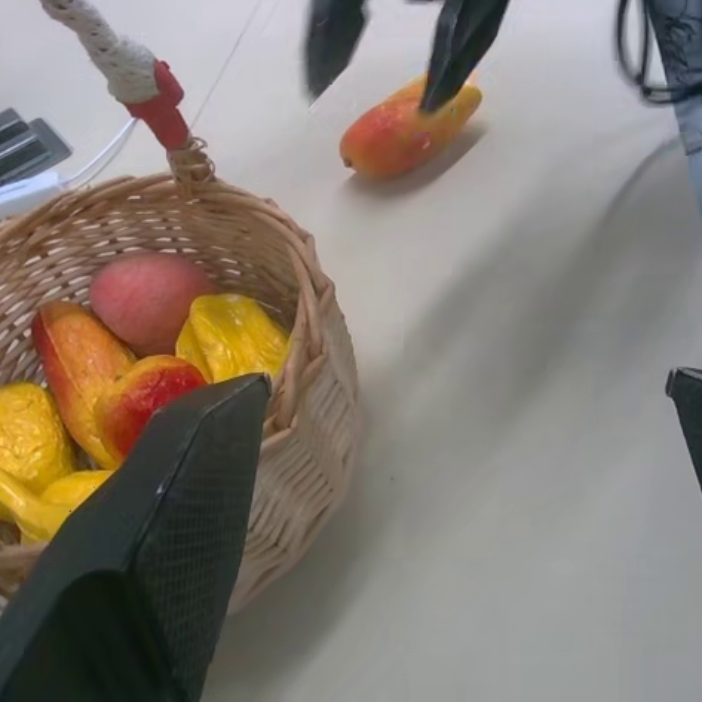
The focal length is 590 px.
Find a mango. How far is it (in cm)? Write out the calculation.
Position in the image: (158, 379)
Edges: (101, 437), (184, 361)
Size in the image = sqrt((184 - 101)^2 + (437 - 361)^2) = 113 px
Actual size ≈ 4.5 cm
Distance from the camera = focal length * actual size / size in the image = 590 * 4.5 / 113 = 23.5 cm
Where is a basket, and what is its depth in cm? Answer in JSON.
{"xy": [42, 257], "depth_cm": 28.9}
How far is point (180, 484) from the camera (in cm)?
6.6
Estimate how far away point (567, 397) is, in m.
0.295
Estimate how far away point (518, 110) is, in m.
0.447
